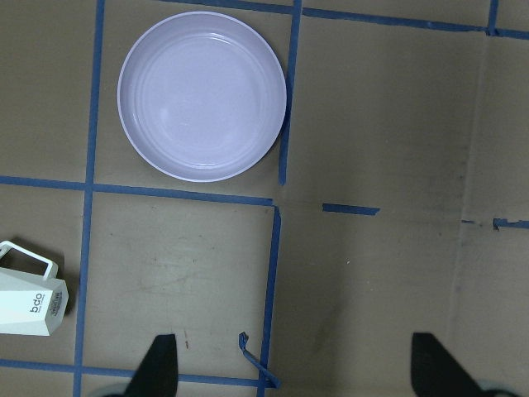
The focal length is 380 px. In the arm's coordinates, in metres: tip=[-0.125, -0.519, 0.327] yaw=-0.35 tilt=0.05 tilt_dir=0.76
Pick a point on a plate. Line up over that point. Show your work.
Plate: at (202, 91)
Going straight down, the gripper lands at: (271, 228)
Gap right in the picture ≈ -0.083 m
Gap up in the picture ≈ 0.172 m
Picture right, in the arm's axes = (cos(yaw), sin(yaw)) = (cos(-0.35), sin(-0.35)) = (0.939, -0.343)
Picture up, in the arm's axes = (-sin(yaw), cos(yaw)) = (0.343, 0.939)
Move = gap right * picture right + gap up * picture up = -0.083 * (0.939, -0.343) + 0.172 * (0.343, 0.939) = (-0.019, 0.190) m
New position = tip + move = (-0.125, -0.519) + (-0.019, 0.190) = (-0.144, -0.329) m
Length of the move = sqrt((-0.019)^2 + 0.190^2) = 0.191 m
Already lined up (within 0.02 m)? 0.191 >= 0.02, so no
